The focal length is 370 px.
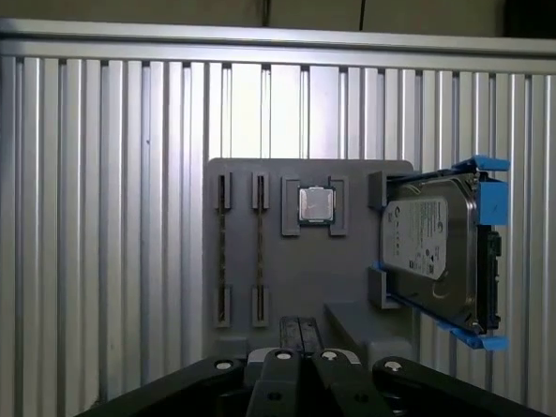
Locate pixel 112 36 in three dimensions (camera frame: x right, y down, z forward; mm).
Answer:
(-161, -168, 357)

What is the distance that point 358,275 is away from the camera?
0.37 metres

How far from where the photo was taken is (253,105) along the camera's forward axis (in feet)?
1.21

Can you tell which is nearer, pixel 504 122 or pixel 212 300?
pixel 212 300

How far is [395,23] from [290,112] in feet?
0.51

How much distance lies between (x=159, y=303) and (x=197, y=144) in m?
0.16

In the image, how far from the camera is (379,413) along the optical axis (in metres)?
0.08

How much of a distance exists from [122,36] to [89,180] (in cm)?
14.4

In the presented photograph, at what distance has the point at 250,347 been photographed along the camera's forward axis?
1.181 feet

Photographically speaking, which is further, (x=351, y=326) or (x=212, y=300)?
(x=212, y=300)

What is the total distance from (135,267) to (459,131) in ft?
1.17

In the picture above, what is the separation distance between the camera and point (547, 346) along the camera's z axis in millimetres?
393

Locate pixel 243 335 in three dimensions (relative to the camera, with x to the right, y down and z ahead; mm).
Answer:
(-34, 125, 360)

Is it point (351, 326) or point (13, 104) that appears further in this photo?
point (13, 104)

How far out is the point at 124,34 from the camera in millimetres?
357

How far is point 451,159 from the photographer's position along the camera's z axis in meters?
0.39

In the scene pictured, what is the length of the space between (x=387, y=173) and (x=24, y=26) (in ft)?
1.22

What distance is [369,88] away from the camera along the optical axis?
380 millimetres

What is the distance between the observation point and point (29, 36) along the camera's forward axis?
35.4cm

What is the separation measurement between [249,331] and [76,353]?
170 mm

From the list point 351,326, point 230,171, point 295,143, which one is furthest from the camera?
point 295,143

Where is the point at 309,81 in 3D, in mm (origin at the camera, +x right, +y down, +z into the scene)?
(32, -128, 375)

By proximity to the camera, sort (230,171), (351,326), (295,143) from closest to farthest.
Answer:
1. (351,326)
2. (230,171)
3. (295,143)
